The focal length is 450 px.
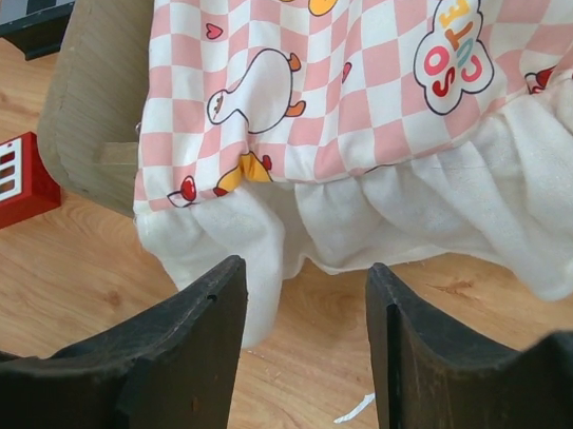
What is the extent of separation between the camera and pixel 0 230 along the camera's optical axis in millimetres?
434

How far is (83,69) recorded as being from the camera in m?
0.247

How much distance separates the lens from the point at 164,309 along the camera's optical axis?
10.4 cm

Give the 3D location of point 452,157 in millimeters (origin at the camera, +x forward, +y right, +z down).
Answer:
(177, 67, -23)

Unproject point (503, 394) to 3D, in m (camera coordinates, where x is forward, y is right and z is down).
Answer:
(0.040, 0.020, 0.017)

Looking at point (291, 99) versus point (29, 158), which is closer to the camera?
point (291, 99)

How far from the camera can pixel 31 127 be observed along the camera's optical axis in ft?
1.518

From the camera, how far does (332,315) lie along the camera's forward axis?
30.7 centimetres

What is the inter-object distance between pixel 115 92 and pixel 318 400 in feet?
0.740

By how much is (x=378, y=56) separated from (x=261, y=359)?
0.219 meters

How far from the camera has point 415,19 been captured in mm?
168

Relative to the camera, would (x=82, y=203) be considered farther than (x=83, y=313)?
Yes

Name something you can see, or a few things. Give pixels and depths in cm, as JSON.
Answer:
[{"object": "frill", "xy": [471, 216], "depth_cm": 18.2}]

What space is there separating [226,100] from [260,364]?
18.3cm

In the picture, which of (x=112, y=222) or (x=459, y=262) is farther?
(x=112, y=222)

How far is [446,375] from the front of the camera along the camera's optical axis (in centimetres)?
5.0

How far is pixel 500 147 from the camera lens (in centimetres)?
17.5

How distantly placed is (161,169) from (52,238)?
0.235 meters
